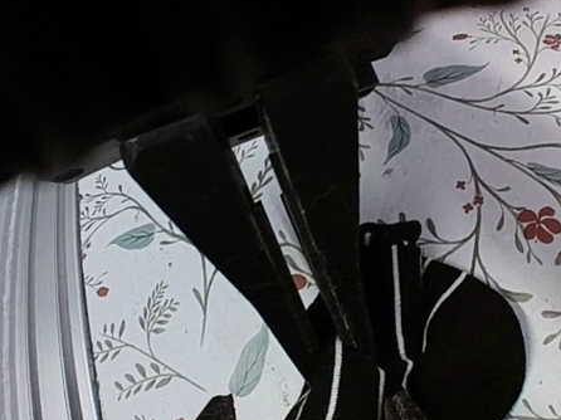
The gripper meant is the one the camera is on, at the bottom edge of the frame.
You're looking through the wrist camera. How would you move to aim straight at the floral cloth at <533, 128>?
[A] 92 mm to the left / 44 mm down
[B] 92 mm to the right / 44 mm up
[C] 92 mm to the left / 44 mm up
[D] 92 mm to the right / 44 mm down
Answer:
B
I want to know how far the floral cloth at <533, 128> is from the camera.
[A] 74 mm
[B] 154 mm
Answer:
B
